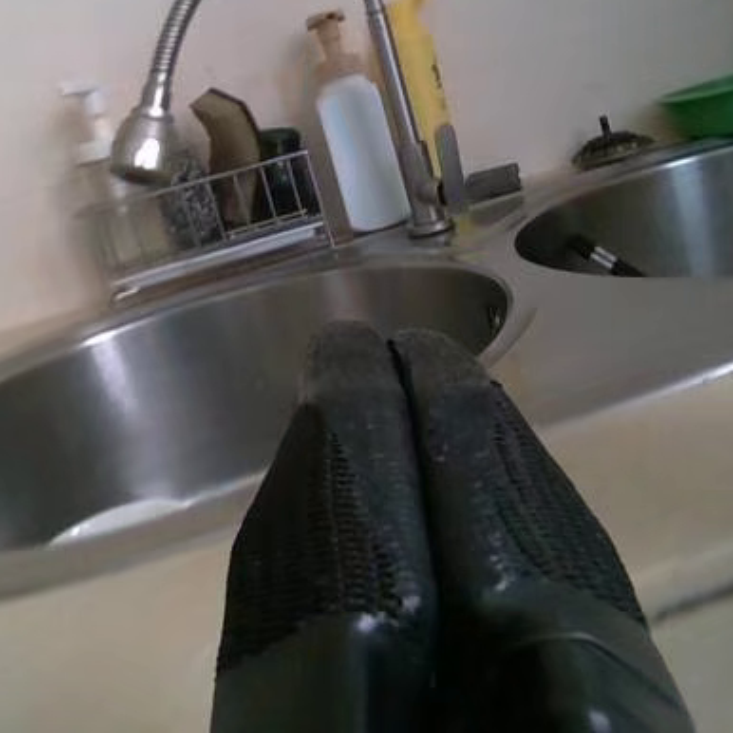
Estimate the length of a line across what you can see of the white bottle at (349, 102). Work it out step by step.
Real size: about 18.2 cm
Edges: (325, 14), (383, 227)
Size in pixels = sqrt((383 - 325)^2 + (227 - 14)^2) = 221 px
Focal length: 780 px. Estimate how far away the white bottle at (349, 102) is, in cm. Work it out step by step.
Depth = focal length * real size / size in pixels = 780 * 18.2 / 221 = 64.2 cm
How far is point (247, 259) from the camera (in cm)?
64.5
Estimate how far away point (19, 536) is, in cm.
49.2
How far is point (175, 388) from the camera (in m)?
0.595
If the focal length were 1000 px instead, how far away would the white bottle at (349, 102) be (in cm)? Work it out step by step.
Depth = focal length * real size / size in pixels = 1000 * 18.2 / 221 = 82.4 cm
